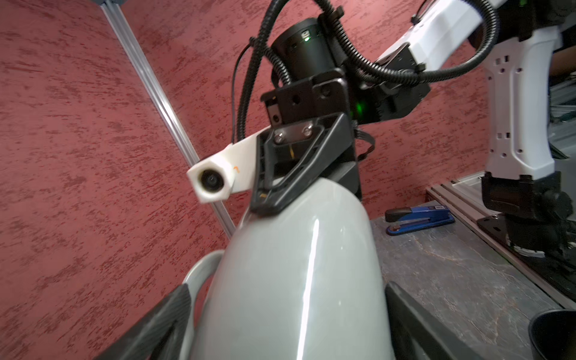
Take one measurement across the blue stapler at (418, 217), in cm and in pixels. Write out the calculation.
Actual span ≈ 5.5 cm
Edge pixels: (417, 207), (421, 229)
Span in pixels = √((421 - 417)² + (229 - 207)²) = 22 px
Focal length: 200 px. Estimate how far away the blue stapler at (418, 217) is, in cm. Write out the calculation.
Distance from the camera = focal length · actual span / span in pixels = 200 · 5.5 / 22 = 50.0 cm
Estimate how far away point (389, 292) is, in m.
0.089
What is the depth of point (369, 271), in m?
0.078
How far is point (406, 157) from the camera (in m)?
0.651
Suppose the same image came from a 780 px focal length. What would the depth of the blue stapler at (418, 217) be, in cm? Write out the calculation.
Distance from the camera = focal length · actual span / span in pixels = 780 · 5.5 / 22 = 195.0 cm
